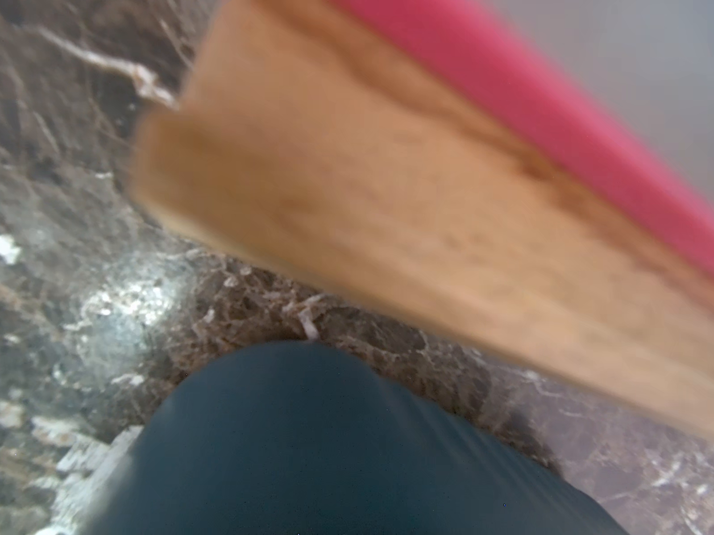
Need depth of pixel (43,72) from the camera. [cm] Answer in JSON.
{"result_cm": 5.5}
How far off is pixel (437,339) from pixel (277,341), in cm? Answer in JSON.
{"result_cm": 5.6}
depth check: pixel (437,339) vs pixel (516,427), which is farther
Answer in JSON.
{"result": "pixel (516,427)"}
